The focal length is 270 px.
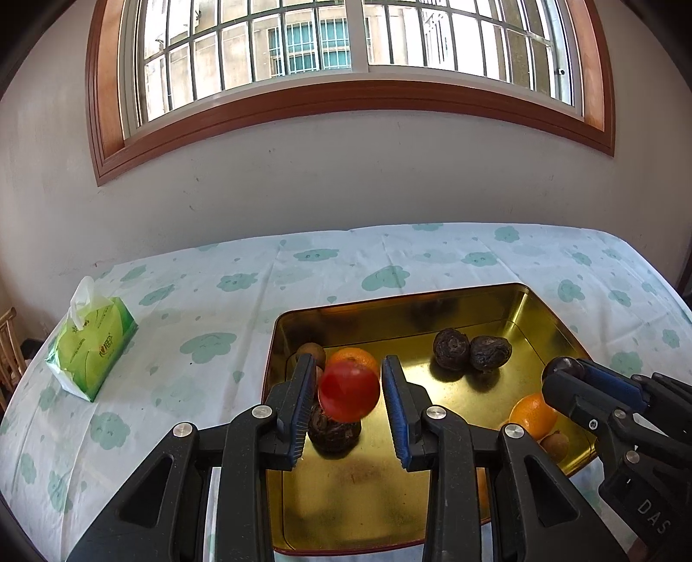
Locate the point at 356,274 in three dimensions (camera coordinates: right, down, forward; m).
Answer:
(0.012, -0.024, 0.352)

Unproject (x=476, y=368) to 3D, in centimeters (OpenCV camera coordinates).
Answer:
(10.8, 6.3, 20.0)

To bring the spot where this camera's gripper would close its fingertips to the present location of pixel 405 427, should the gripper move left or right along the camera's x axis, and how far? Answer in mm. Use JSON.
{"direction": "right", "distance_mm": 19}

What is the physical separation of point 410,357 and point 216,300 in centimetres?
25.7

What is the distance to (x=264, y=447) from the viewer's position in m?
0.07

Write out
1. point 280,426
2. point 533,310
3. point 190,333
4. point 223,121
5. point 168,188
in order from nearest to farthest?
point 280,426, point 533,310, point 190,333, point 223,121, point 168,188

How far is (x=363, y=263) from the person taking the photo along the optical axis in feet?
1.23

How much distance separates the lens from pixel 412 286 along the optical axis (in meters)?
0.32

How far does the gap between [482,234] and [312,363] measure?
1.418 ft

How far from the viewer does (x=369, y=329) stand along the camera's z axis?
9.29 inches

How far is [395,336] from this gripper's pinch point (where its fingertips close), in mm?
123

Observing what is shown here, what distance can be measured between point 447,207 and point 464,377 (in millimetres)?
470

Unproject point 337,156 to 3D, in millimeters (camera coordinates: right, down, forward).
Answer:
(-21, -286, 508)

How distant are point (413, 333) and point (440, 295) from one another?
0.05 metres

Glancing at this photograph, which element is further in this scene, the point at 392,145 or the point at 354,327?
the point at 392,145

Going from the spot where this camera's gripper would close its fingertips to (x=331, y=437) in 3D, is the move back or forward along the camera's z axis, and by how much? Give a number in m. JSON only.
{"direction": "forward", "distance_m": 0.025}

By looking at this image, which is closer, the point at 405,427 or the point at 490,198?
the point at 405,427

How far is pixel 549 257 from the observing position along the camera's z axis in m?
0.36

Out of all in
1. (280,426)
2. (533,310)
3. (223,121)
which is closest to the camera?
(280,426)

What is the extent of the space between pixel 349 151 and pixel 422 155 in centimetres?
15.7

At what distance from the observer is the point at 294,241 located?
448 millimetres

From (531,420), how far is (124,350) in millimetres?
432

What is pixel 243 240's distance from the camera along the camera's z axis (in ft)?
1.55

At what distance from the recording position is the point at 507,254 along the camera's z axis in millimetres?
372

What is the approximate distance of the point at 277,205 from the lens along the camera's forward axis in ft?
1.85

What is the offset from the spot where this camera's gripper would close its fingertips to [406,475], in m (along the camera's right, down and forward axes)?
(0.039, 0.088, 0.015)

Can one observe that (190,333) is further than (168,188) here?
No
